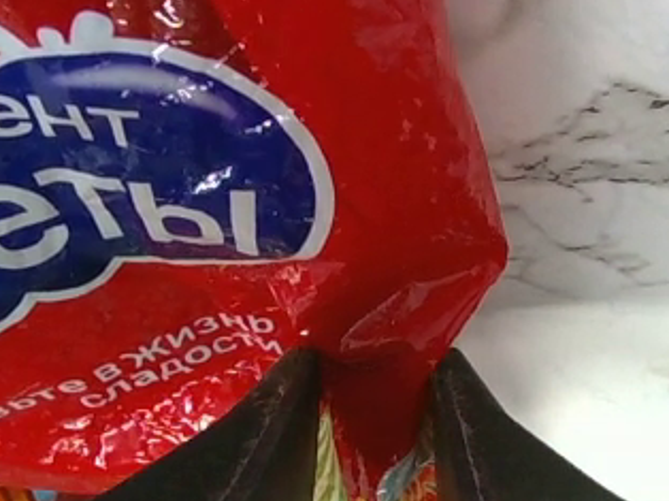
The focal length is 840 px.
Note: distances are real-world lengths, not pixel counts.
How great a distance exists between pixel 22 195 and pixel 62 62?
0.075 feet

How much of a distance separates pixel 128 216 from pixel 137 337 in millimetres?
26

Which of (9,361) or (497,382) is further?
(497,382)

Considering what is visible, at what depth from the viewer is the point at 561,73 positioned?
0.122 metres

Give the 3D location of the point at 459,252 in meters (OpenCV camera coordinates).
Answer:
(0.019, 0.000, 0.124)

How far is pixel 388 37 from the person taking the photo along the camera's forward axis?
0.105m

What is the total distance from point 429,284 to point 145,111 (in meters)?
0.048

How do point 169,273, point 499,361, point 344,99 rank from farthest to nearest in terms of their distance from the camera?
point 499,361, point 169,273, point 344,99

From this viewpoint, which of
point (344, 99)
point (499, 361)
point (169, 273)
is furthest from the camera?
point (499, 361)

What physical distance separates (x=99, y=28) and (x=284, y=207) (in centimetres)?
3.3

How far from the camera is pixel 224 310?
13.4 centimetres

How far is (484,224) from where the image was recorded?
0.402 ft

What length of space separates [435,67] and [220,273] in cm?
4.5

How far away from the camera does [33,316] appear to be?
137 mm

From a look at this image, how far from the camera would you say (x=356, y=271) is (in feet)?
0.404

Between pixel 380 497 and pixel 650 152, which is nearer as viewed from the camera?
pixel 650 152

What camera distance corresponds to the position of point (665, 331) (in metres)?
0.146

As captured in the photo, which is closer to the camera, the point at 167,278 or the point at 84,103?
the point at 84,103

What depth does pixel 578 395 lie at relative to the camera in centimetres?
16.4

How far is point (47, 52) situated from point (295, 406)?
5.6 centimetres

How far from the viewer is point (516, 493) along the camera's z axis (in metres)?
0.080

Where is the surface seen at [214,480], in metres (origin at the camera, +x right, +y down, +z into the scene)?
(-0.012, 0.024, 0.088)

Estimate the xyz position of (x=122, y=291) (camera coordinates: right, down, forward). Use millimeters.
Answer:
(-33, 6, 133)
